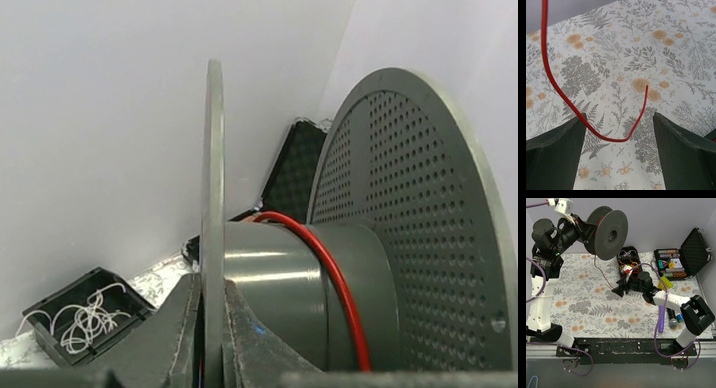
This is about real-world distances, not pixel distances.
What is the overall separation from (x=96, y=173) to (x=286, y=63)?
0.37 m

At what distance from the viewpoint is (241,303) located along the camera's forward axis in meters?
0.12

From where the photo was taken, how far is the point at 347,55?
0.91 metres

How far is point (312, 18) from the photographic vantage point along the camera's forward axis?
2.679 feet

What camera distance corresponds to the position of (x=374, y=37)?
0.87 metres

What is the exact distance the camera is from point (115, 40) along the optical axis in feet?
1.88

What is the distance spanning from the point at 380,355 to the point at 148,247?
736 millimetres

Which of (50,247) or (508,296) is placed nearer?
(508,296)

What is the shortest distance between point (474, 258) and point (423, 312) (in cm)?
2.7

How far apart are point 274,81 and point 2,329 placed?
0.60 meters

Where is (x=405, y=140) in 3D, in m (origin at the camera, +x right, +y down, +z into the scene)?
(0.045, -0.016, 0.153)

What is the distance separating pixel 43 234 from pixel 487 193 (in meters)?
0.65

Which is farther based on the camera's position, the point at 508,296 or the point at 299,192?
the point at 299,192

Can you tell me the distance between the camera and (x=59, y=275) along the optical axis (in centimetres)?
72.2

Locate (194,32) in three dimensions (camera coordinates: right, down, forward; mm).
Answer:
(-87, -216, 654)

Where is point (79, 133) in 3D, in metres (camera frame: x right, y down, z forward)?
(-0.232, -0.079, 0.609)

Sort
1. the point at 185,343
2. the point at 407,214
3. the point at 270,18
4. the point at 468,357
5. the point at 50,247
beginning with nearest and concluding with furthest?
1. the point at 185,343
2. the point at 468,357
3. the point at 407,214
4. the point at 50,247
5. the point at 270,18

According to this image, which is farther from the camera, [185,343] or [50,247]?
[50,247]

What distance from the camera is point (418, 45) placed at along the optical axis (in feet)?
2.69

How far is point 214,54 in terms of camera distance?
704 mm

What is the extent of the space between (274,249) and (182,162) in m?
0.64

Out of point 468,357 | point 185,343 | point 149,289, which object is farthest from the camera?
point 149,289

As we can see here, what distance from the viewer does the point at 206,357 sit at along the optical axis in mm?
95
